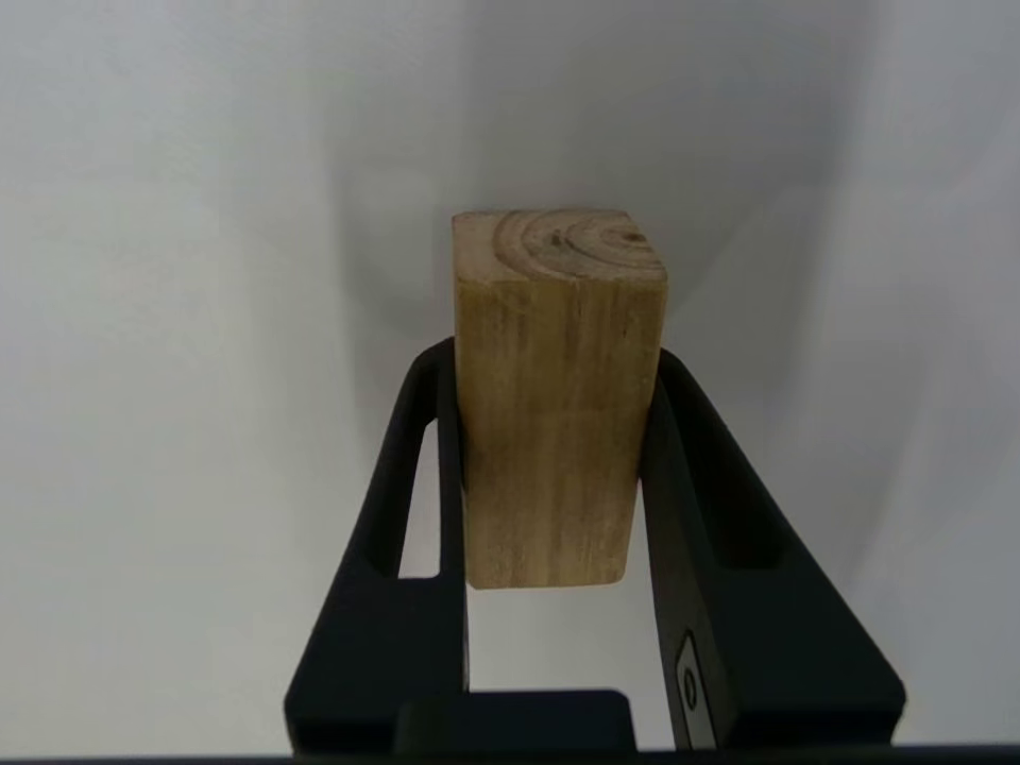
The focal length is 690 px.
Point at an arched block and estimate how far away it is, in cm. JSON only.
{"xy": [555, 414], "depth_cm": 10.0}
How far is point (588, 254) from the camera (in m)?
0.10
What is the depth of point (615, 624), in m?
0.17
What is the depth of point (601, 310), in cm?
9.1
